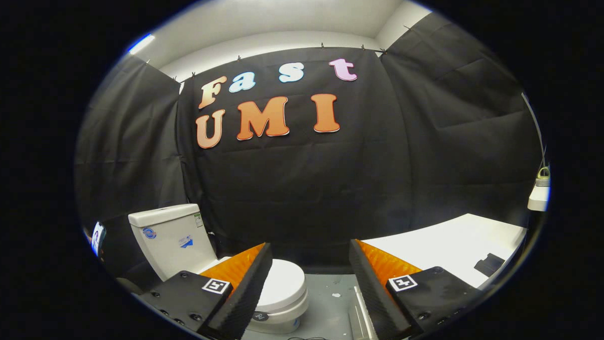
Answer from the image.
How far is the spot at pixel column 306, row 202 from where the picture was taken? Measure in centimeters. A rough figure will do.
The camera is 106 cm from the spot at pixel column 306, row 202.
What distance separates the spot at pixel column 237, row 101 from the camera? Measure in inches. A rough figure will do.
It's roughly 45 in from the lens.
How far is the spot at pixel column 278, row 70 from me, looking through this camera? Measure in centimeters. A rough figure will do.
Its depth is about 110 cm.
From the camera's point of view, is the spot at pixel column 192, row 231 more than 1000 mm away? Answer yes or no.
no
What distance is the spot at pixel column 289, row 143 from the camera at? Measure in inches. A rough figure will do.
43 in, roughly.
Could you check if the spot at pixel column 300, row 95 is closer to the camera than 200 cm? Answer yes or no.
yes
